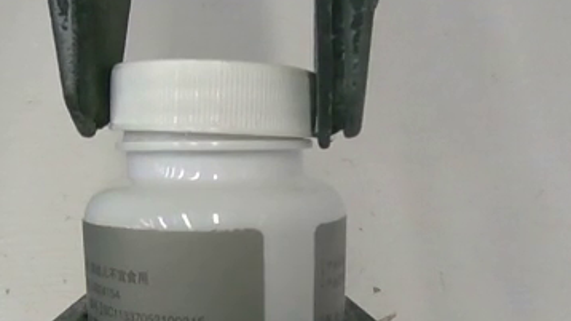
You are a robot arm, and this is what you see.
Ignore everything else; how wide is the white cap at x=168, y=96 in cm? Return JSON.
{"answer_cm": 1.2}
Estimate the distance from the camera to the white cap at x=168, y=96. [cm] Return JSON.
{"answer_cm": 10.1}
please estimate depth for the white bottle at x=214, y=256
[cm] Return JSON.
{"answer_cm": 9.9}
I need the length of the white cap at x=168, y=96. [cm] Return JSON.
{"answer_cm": 3.4}
